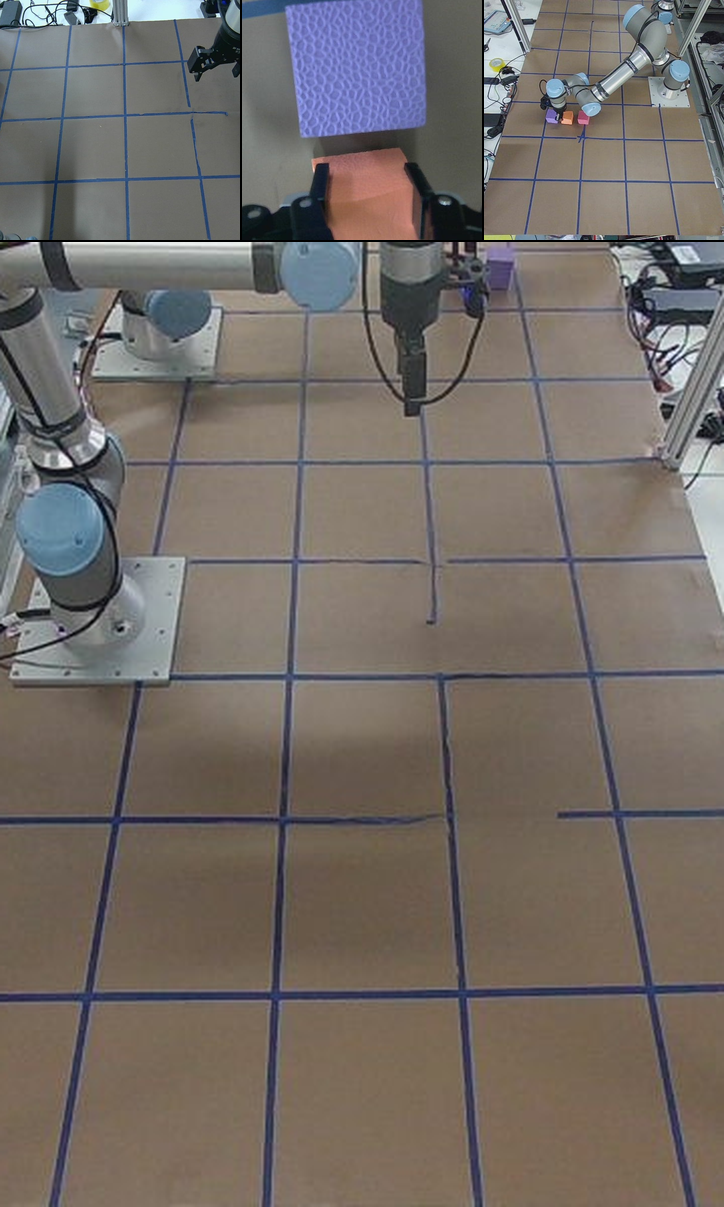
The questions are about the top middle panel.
Operator: Is the purple block located at (358, 64)'s width under 33 millimetres?
Robot: nope
Operator: What's the range from the camera to the purple block located at (358, 64)? No need to be exact.
Robot: 123 millimetres
